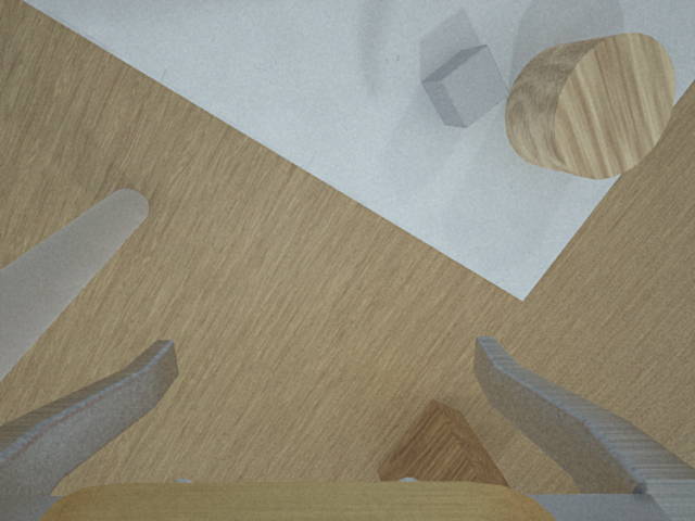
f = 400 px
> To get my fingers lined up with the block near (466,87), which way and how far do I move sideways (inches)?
right: 2.2 in
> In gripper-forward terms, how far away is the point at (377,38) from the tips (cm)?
9.1 cm
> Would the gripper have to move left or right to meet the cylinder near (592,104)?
right
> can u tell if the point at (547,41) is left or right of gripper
right
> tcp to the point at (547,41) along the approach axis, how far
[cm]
11.0 cm
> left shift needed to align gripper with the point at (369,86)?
no
